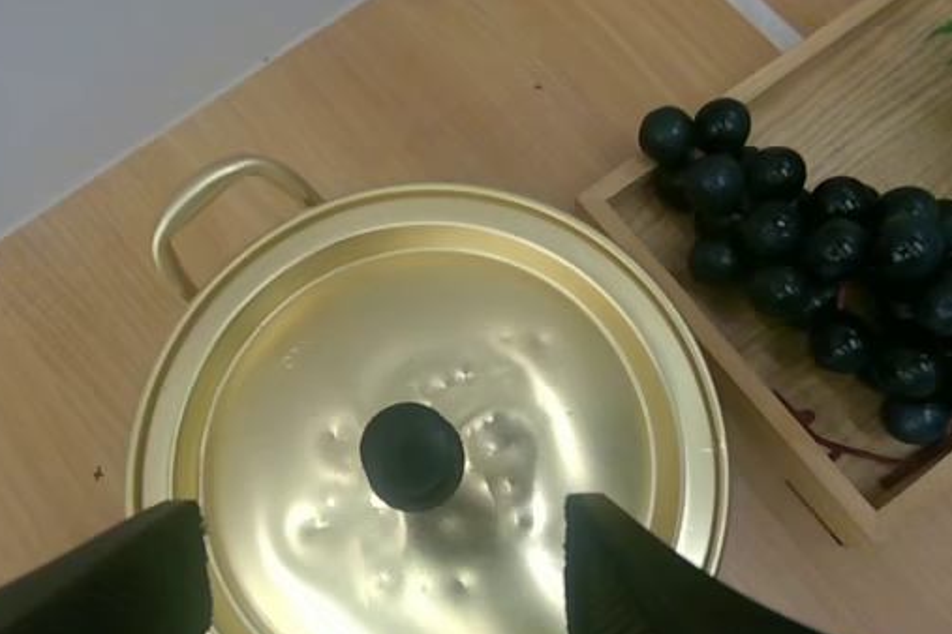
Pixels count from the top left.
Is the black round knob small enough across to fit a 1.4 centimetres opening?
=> No.
